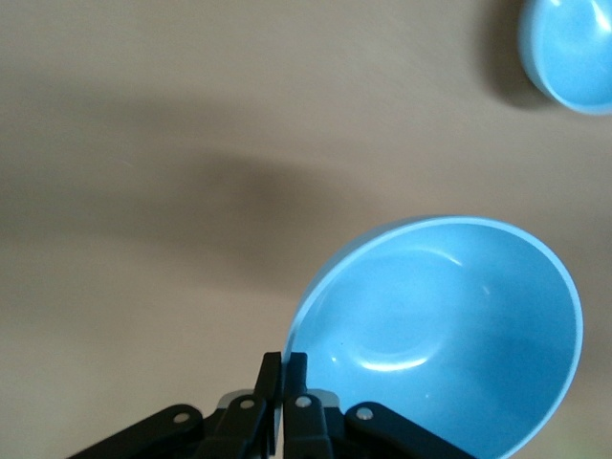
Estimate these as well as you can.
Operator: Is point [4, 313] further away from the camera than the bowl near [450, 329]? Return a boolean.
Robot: True
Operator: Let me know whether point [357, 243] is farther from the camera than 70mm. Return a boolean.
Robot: True
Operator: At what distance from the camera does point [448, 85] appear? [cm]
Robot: I'd say 33.7cm.
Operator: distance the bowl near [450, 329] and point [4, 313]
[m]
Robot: Somewhere around 0.439m.
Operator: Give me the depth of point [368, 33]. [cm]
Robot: The camera is 31.4cm from point [368, 33].
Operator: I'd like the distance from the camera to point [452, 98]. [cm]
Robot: I'd say 34.2cm.
